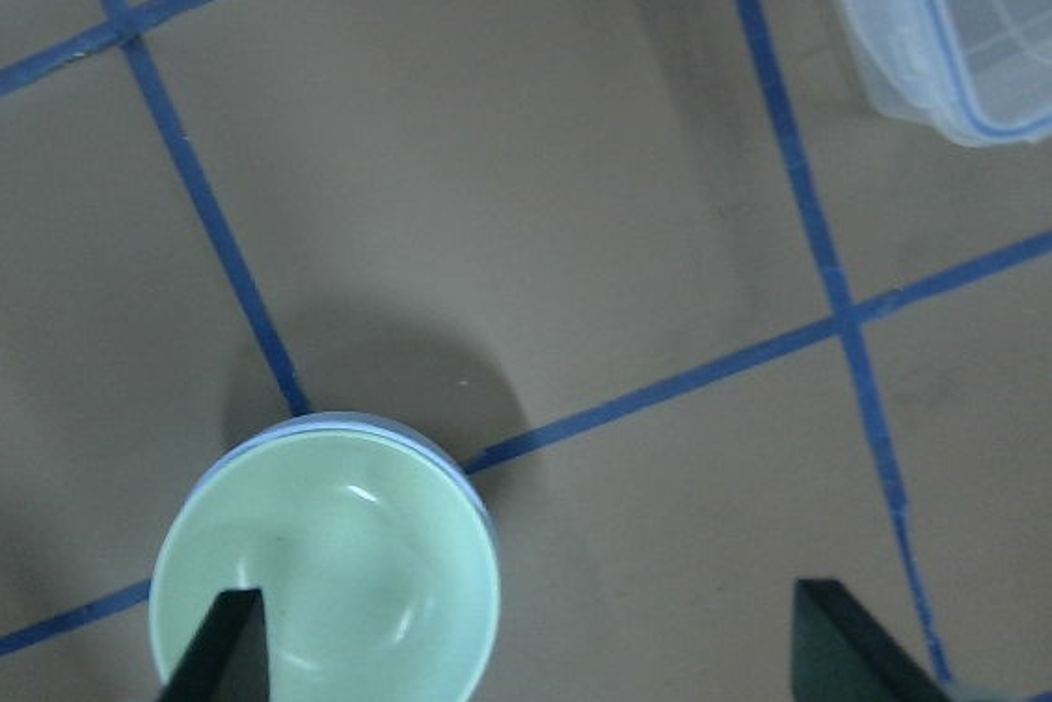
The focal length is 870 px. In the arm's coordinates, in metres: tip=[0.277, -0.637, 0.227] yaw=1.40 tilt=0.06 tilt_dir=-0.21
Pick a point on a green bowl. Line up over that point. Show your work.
Green bowl: pixel (328, 602)
Where the gripper would land: (488, 330)
Error right in the picture ≈ -0.076 m
Error up in the picture ≈ -0.123 m
Picture right, in the arm's axes = (cos(yaw), sin(yaw)) = (cos(1.40), sin(1.40)) = (0.170, 0.985)
Picture up, in the arm's axes = (-sin(yaw), cos(yaw)) = (-0.985, 0.170)
Move = error right · picture right + error up · picture up = -0.076 · (0.170, 0.985) + (-0.123) · (-0.985, 0.170) = (0.108, -0.096) m
New position = tip + move = (0.277, -0.637) + (0.108, -0.096) = (0.385, -0.733) m
Length of the move = √(0.108² + (-0.096)²) = 0.144 m
Lined up before the move (within 0.02 m)? 0.144 ≥ 0.02, so no
